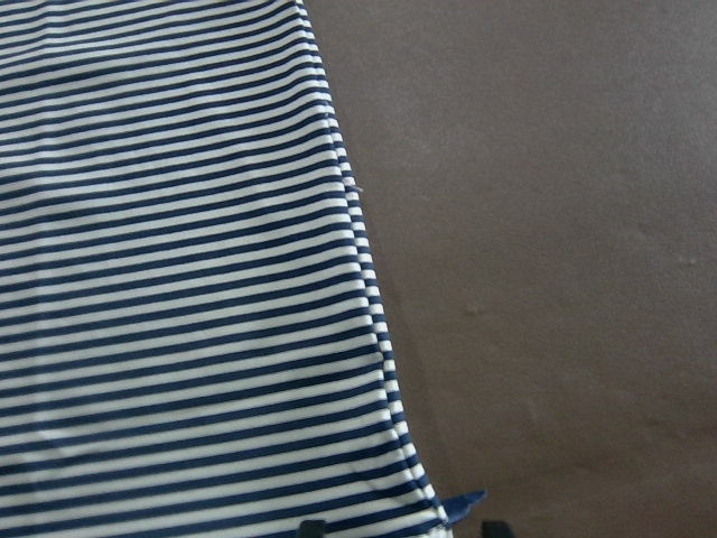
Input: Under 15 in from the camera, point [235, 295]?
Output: Yes.
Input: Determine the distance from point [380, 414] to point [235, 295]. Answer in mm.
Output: ~64 mm.
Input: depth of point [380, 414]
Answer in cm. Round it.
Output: ~16 cm.
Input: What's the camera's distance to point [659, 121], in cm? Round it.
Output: ~19 cm.
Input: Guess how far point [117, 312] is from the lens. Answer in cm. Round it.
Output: ~18 cm.
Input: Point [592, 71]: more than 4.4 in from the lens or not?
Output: Yes.
